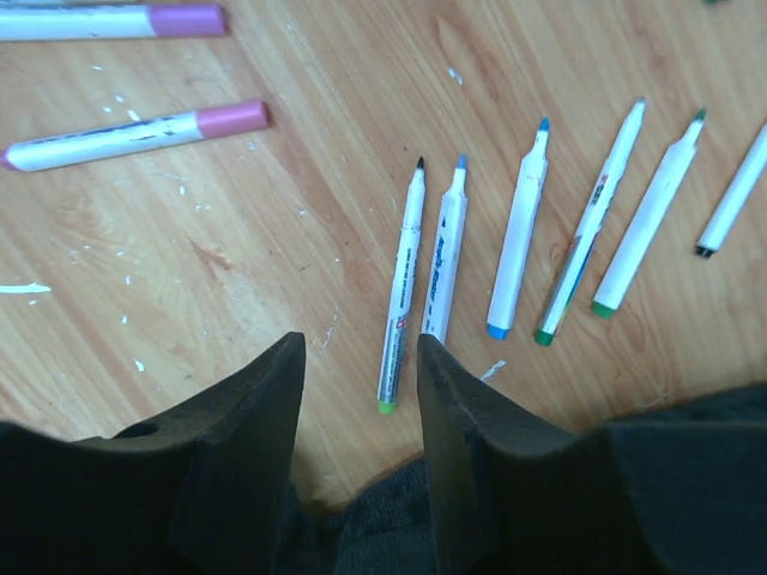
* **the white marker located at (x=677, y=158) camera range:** 227 millimetres
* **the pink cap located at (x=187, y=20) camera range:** 201 millimetres
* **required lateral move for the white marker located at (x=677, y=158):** right
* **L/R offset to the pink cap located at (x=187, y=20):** 77 millimetres left
